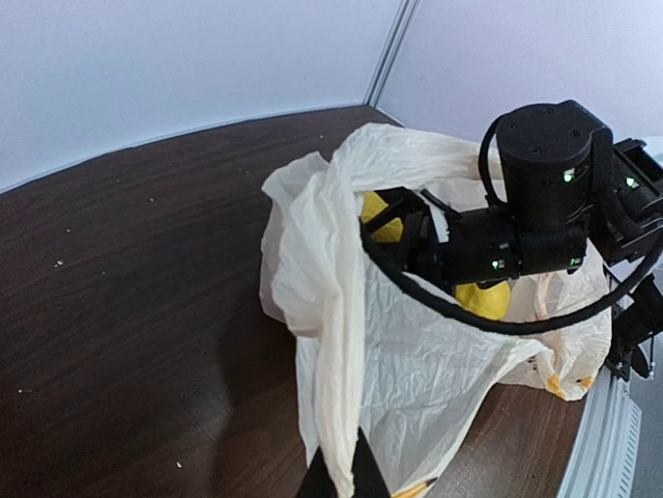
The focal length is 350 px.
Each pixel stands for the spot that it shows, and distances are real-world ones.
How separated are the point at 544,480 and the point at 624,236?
26.3 centimetres

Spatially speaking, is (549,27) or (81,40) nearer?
(81,40)

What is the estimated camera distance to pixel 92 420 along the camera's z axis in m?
0.204

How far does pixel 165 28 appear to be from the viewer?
377 mm

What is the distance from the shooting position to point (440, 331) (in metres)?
0.203

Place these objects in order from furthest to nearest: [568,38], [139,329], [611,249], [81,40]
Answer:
[568,38] > [81,40] > [139,329] > [611,249]

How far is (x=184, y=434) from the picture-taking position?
8.92 inches

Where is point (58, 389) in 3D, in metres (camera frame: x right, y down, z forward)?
(-0.230, 0.106, 0.207)

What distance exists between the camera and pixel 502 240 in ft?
0.730

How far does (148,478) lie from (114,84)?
1.568ft

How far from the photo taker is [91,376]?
0.227 m

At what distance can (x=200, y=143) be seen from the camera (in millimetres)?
492

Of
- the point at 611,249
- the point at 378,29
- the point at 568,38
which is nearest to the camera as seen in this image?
the point at 611,249

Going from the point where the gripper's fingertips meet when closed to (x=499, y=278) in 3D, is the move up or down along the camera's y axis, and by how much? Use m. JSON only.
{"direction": "up", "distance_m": 0.039}

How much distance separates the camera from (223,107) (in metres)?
0.553

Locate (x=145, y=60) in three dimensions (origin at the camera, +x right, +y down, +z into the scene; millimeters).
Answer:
(-278, -284, 389)

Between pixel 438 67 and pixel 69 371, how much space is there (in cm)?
87.0

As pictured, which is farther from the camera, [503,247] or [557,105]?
[503,247]

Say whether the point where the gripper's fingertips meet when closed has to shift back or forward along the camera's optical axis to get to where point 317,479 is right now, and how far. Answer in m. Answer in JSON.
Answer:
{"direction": "back", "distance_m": 0.028}

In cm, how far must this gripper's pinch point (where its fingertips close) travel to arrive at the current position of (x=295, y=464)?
18.3

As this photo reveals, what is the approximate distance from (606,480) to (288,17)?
2.769 feet

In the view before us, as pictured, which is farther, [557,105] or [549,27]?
[549,27]

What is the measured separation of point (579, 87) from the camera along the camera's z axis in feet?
1.744

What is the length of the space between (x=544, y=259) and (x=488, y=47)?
0.648 meters

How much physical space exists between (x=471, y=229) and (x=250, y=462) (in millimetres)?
237

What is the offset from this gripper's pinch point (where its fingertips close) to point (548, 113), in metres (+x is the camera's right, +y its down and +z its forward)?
(0.121, -0.139, 0.074)

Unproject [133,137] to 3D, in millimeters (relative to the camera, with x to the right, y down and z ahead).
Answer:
(-322, -190, 454)
